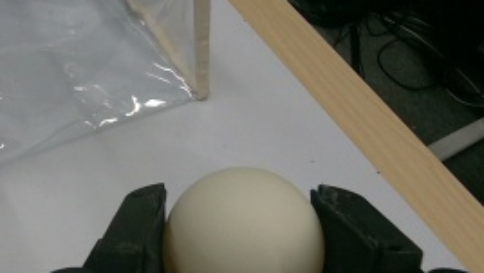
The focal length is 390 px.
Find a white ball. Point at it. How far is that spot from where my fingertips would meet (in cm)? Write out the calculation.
Where the fingertips would meet: pixel (239, 215), depth ≈ 11.2 cm
White ball: pixel (242, 230), depth ≈ 8.0 cm
Forward = object depth - fingertip depth = 8.0 - 11.2 = -3.2 cm
Right of the fingertips ≈ -0.2 cm
Down from the fingertips ≈ 0.1 cm
Total distance = sqrt(forward^2 + right^2 + down^2) = sqrt((-3.2)^2 + (-0.2)^2 + 0.1^2) = 3.2 cm
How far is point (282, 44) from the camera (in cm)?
41.0
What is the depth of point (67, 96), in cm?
29.7
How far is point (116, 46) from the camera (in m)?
0.334
